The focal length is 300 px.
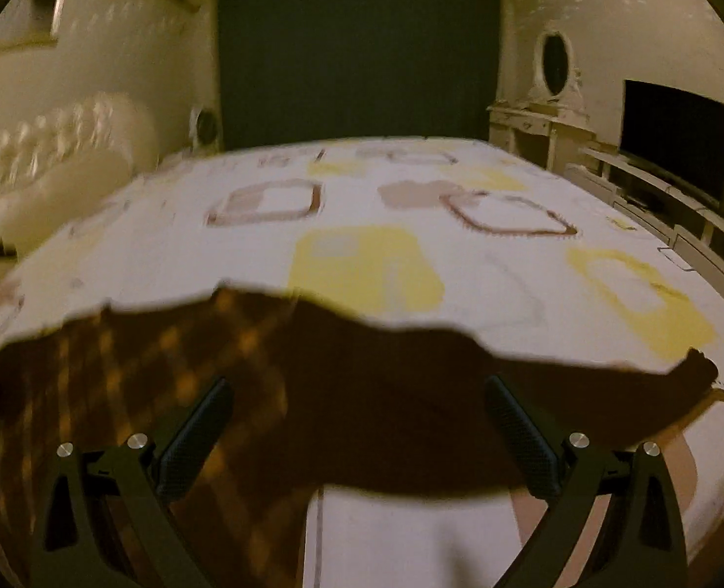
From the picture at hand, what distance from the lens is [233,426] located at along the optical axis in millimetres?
184

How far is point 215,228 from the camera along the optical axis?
498 mm

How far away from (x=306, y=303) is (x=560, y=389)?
0.800 ft

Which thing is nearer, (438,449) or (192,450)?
(192,450)

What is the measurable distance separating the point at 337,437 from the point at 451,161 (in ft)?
3.074

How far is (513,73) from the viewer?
7.341 ft

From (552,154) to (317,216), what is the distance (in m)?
2.120

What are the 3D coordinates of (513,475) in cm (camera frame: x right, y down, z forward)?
(9.6, 11.5, 14.7)

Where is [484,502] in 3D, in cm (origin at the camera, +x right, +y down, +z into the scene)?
(7.4, 12.6, 13.8)

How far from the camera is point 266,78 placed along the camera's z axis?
2.177 metres

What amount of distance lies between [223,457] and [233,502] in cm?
3.4

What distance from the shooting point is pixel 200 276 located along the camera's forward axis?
360mm

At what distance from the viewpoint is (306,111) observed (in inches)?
94.38

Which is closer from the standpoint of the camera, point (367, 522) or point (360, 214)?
point (367, 522)

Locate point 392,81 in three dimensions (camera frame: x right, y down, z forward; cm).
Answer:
(29.2, -198.4, 230.0)

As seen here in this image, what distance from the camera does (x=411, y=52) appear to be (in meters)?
2.139

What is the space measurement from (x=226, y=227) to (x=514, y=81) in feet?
10.954

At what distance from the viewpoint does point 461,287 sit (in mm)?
320

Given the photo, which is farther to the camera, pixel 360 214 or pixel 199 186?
pixel 199 186

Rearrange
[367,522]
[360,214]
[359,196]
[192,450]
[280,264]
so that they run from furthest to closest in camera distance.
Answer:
[359,196]
[360,214]
[280,264]
[367,522]
[192,450]

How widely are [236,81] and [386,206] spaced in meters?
2.750

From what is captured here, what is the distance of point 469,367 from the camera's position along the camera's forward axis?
0.220 m

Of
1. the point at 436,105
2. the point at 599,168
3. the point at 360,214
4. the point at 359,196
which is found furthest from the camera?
the point at 436,105
